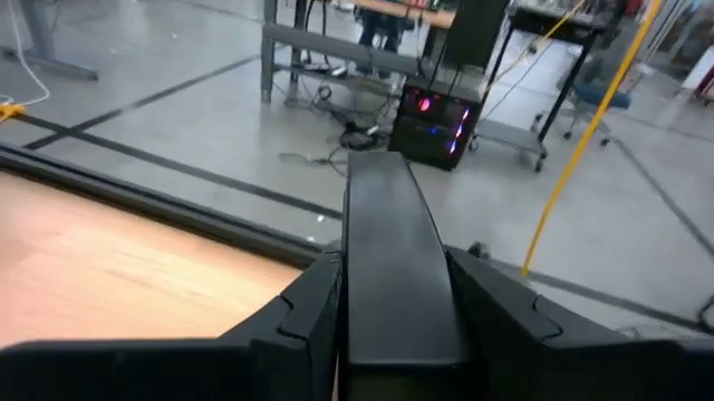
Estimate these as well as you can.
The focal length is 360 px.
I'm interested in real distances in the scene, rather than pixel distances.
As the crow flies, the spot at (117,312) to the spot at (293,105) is 2.38 m.
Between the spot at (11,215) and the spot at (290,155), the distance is 1.64 m.
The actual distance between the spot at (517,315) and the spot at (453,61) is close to 2.47 m.
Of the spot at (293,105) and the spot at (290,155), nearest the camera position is the spot at (290,155).
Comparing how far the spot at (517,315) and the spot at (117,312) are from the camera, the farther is the spot at (117,312).
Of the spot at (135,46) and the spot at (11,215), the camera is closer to the spot at (11,215).
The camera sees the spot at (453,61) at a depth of 2.28 m.
